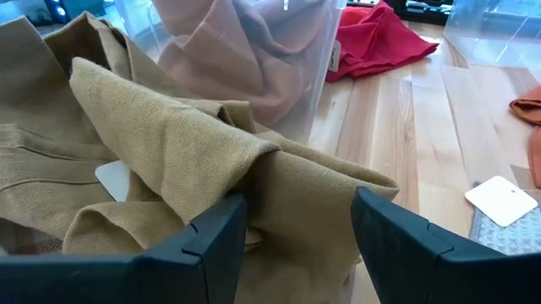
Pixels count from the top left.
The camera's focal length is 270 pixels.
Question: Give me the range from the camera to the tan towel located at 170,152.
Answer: Approximately 12.0 cm

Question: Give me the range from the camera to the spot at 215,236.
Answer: Approximately 6.6 cm

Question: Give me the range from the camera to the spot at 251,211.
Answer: Approximately 13.3 cm

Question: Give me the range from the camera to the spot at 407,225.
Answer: Approximately 7.1 cm

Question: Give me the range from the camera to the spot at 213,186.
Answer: Approximately 10.9 cm

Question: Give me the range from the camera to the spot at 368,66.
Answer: Approximately 38.3 cm

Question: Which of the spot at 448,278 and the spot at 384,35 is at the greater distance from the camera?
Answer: The spot at 384,35

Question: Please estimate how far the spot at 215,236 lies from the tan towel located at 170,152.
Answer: Approximately 6.6 cm

